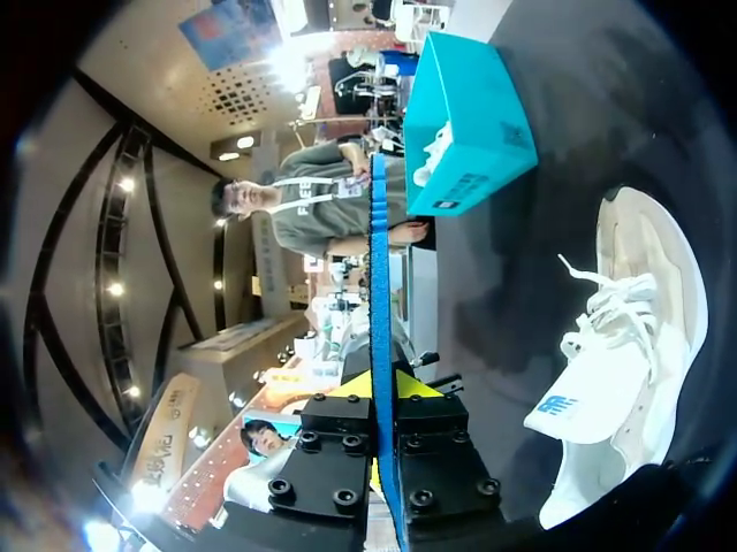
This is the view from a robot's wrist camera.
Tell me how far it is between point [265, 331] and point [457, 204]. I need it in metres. 6.61 meters
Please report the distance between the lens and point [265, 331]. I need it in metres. 5.96 meters
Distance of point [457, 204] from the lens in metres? 0.51 meters
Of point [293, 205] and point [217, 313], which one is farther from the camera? point [217, 313]
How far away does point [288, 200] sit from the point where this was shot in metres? 0.94 meters
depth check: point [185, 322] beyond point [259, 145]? no
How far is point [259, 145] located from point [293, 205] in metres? 5.97 meters
